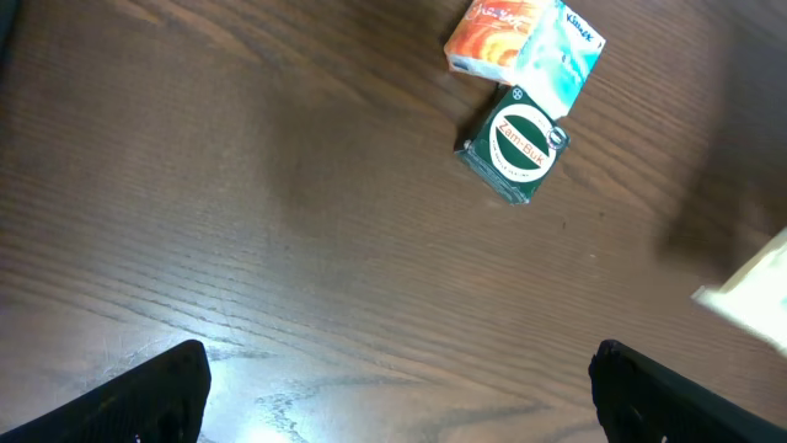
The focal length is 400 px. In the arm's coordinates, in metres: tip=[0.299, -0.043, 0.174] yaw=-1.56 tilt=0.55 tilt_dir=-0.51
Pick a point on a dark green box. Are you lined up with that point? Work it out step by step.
Dark green box: at (514, 148)
Where the gripper would land: (315, 276)
Error right in the image ~ 0.136 m
Error up in the image ~ 0.091 m
Image right, in the arm's axes = (cos(yaw), sin(yaw)) = (cos(-1.56), sin(-1.56)) = (0.011, -1.000)
Image up, in the arm's axes = (-sin(yaw), cos(yaw)) = (1.000, 0.011)
Move = error right * image right + error up * image up = 0.136 * (0.011, -1.000) + 0.091 * (1.000, 0.011) = (0.092, -0.135) m
New position = tip + move = (0.299, -0.043) + (0.092, -0.135) = (0.391, -0.178) m
Distance to move = sqrt(0.092**2 + (-0.135)**2) = 0.163 m
Lined up (within 0.02 m)? 0.163 >= 0.02, so no
